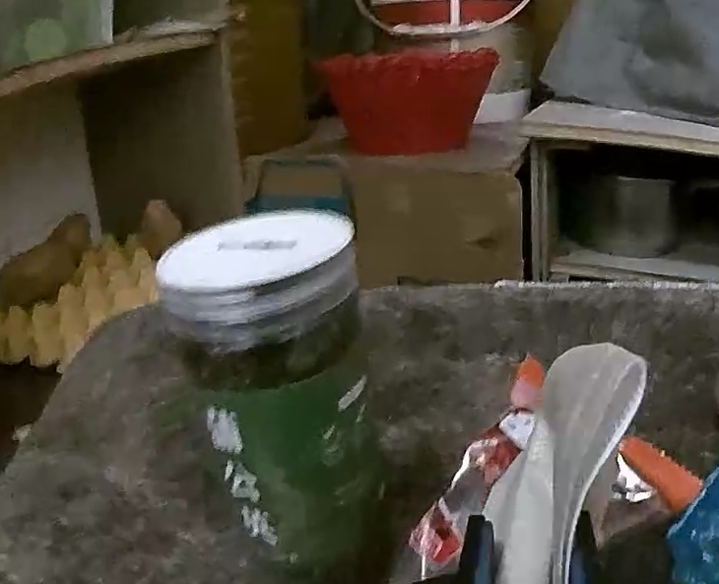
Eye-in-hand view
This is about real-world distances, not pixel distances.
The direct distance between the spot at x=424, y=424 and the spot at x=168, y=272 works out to 16.3cm.
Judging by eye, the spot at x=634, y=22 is 75.4cm from the camera.
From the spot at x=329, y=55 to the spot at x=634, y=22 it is 48.4cm.
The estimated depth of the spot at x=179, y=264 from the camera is 16.8cm.
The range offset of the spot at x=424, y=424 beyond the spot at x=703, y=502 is 12.0cm.
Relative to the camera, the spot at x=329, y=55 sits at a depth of 97.4cm.
